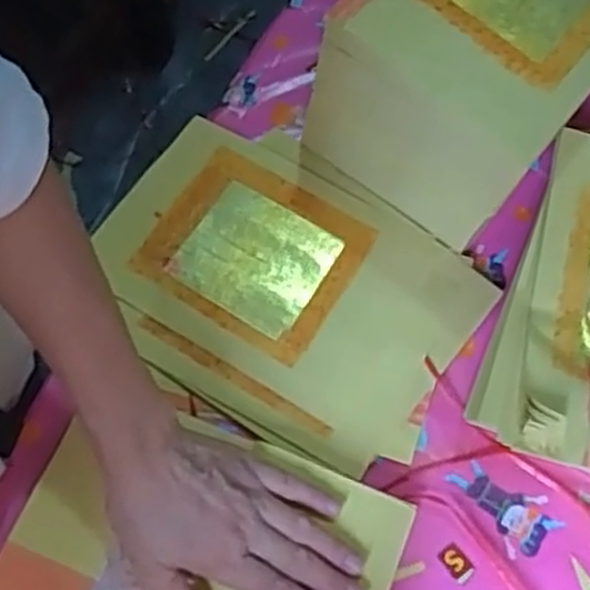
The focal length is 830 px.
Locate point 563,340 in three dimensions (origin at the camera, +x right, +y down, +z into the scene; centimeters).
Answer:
(17.3, 2.8, 52.5)

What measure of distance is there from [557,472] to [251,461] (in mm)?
217

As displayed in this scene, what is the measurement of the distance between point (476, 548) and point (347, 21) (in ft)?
1.170

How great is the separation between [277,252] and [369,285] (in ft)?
0.243

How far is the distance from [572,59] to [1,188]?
0.343 meters

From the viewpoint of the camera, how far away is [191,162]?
0.668m

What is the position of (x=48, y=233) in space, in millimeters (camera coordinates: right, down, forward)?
(-125, -33, 436)

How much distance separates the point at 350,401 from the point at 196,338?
12.1 cm

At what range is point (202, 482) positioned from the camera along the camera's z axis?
0.517 metres

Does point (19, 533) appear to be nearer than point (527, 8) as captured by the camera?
No

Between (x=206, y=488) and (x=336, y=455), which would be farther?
(x=336, y=455)

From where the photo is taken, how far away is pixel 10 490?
1.935 feet

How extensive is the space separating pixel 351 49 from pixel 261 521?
0.973 ft

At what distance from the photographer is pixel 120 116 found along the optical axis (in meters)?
1.507

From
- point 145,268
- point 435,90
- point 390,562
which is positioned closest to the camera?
point 435,90

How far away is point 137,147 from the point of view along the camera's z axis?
1.493 meters

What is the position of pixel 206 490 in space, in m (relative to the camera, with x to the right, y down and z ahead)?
(-0.051, 0.113, 0.517)

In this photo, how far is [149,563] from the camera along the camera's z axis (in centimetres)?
51.1

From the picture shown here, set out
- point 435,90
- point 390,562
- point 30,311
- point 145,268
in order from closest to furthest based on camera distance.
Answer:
point 30,311 → point 435,90 → point 390,562 → point 145,268

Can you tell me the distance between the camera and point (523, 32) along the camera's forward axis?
50.2cm

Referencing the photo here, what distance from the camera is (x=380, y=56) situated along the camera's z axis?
0.499 m

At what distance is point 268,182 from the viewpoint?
0.652 m
